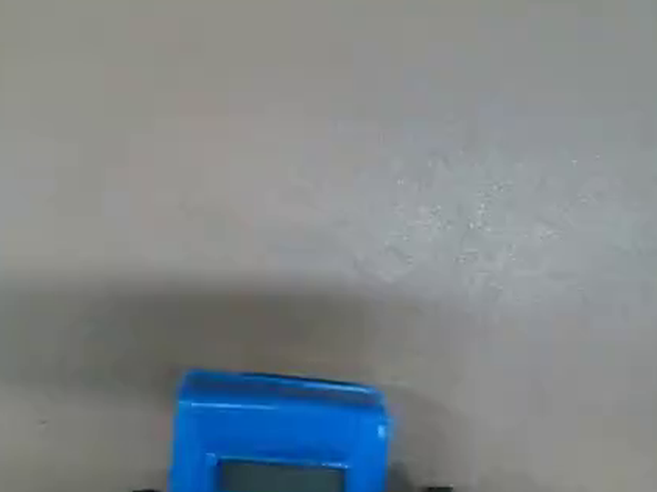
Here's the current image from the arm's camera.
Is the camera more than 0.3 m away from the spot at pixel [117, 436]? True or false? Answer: false
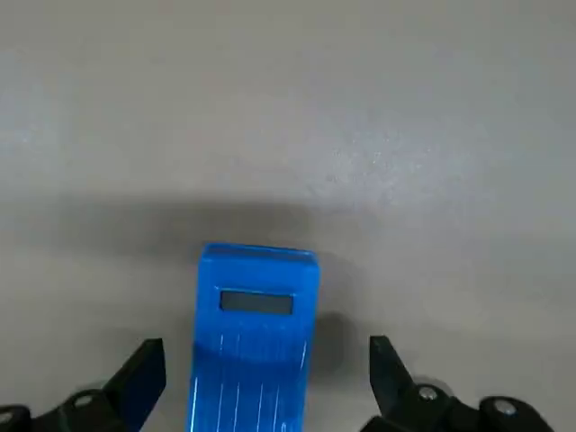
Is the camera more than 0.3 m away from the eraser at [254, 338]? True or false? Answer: false
